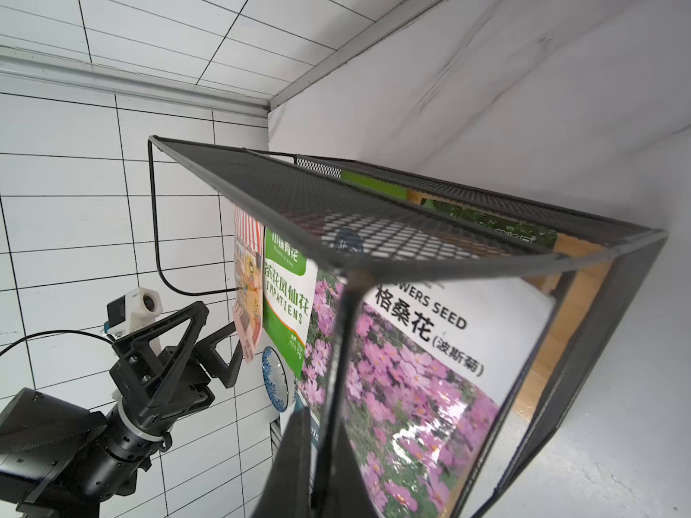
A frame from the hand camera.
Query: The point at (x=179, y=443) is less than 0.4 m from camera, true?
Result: no
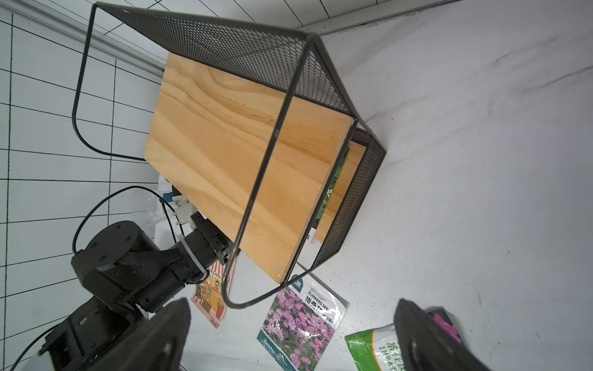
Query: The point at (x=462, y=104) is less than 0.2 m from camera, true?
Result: no
